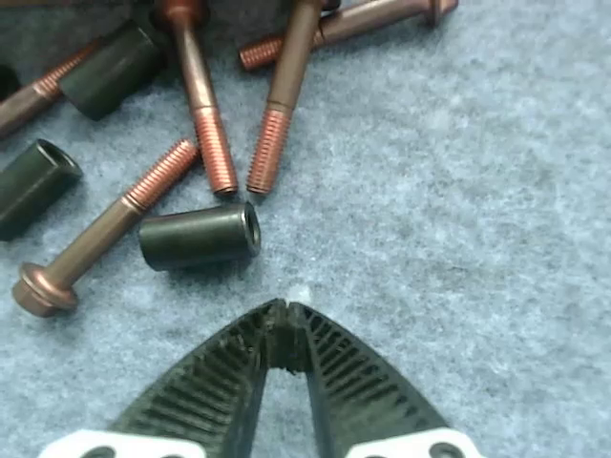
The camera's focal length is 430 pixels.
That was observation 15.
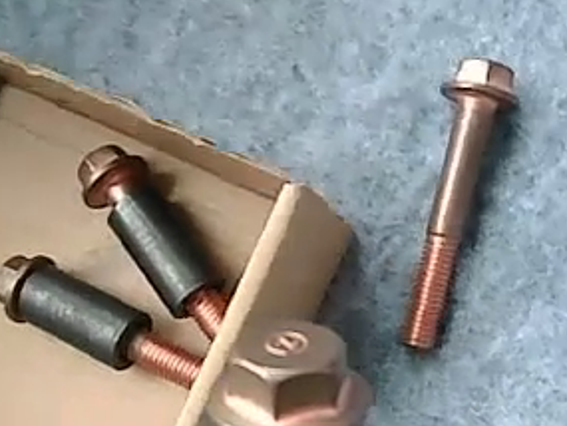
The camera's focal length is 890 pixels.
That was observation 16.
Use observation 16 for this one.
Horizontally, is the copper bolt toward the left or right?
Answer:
Right.
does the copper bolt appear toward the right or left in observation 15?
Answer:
Left.
